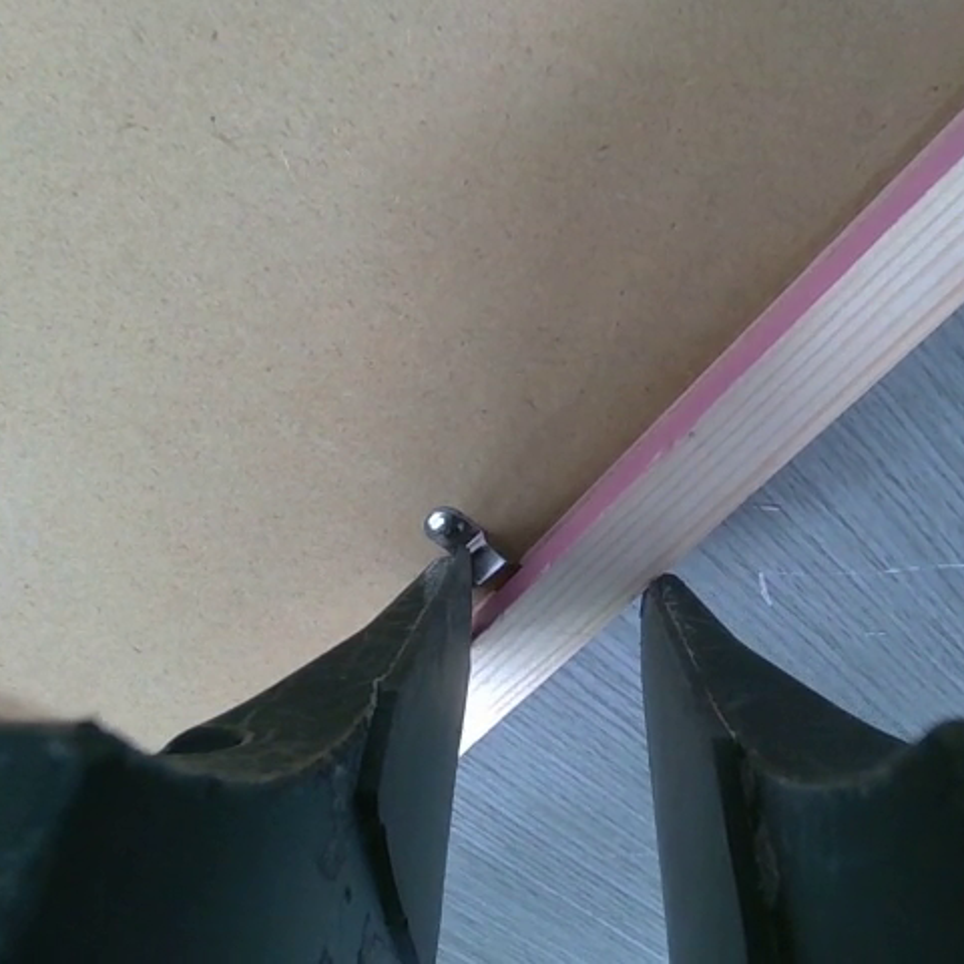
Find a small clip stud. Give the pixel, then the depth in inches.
452,531, 6.0 inches

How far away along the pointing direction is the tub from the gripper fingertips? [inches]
I don't see the tub anywhere in the frame.

